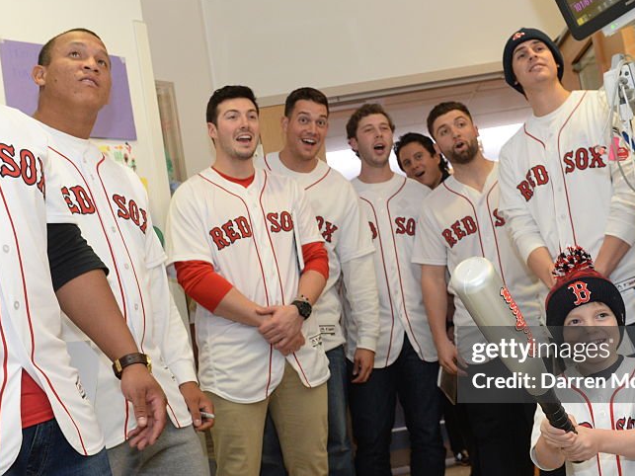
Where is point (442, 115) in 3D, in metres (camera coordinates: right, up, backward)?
(0.54, 0.53, -3.67)

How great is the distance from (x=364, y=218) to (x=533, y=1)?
2.36m

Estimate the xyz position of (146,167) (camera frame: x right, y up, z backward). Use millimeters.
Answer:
(-661, 273, -3374)

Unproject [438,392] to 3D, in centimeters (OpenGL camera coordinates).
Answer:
(50, -63, -348)

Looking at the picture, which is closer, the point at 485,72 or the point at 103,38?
the point at 103,38

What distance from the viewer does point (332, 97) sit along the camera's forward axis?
534 centimetres

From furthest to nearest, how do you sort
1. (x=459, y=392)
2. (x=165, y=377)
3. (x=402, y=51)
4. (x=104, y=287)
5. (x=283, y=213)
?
1. (x=402, y=51)
2. (x=459, y=392)
3. (x=283, y=213)
4. (x=165, y=377)
5. (x=104, y=287)

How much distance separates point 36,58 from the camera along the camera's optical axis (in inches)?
120

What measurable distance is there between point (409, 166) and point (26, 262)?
2878 millimetres

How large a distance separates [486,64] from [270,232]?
2571mm

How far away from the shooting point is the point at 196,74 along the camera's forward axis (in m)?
4.94

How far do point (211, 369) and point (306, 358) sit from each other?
12.6 inches

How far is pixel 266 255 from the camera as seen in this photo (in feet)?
9.85

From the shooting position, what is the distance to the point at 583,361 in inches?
79.8

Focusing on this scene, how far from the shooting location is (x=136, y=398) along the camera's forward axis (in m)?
1.72

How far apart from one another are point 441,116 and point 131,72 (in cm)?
129

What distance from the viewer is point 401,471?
5.51 metres

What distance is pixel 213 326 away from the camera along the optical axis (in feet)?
9.62

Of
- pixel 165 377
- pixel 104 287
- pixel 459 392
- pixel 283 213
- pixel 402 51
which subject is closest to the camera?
pixel 104 287

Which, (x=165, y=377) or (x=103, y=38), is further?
(x=103, y=38)

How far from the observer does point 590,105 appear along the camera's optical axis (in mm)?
2902

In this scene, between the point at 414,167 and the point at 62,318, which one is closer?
the point at 62,318

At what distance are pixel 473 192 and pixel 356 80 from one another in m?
1.76
